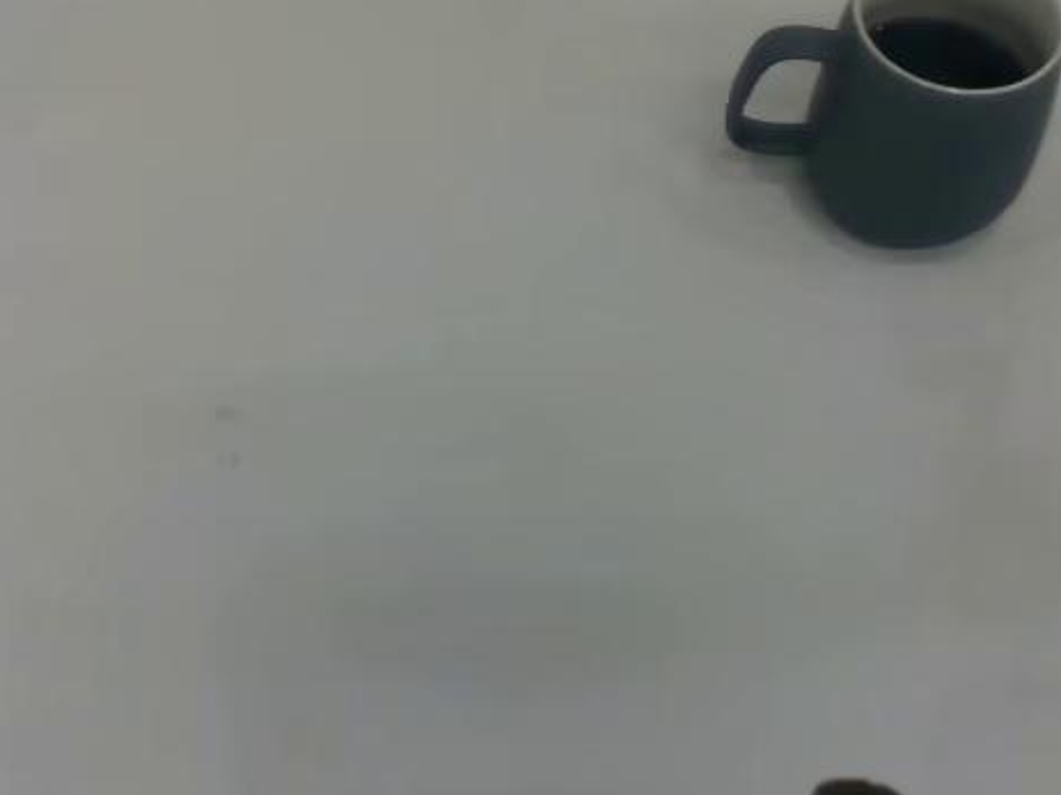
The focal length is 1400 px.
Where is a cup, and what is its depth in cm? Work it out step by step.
Location: (920, 136)
Endpoints: (727, 120), (1046, 120)
Span in the image = 1046 - 727 = 319 px
Real span ≈ 13.0 cm
Distance = focal length · real span / span in the image = 1400 · 13.0 / 319 = 57.1 cm
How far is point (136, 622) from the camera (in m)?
0.50
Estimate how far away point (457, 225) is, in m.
0.58
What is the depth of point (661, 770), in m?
0.48
